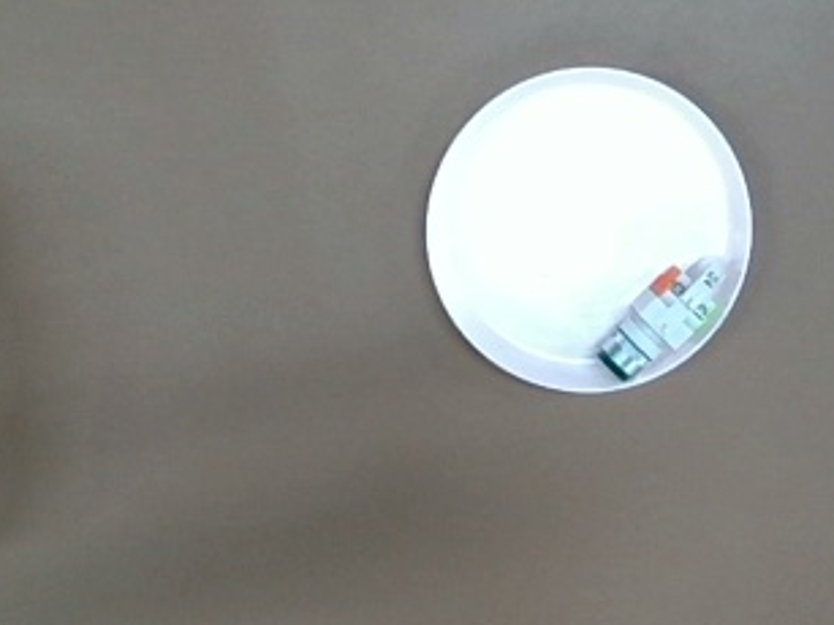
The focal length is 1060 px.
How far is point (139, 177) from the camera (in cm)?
61.8
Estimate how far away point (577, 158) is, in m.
0.61
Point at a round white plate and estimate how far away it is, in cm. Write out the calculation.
Position in the image: (552, 205)
Edge pixels: (425, 230), (751, 230)
Size in pixels = 751 − 425 = 326 px
Real size ≈ 18.7 cm
Depth = focal length × real size / size in pixels = 1060 × 18.7 / 326 = 60.8 cm
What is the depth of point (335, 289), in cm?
62.4
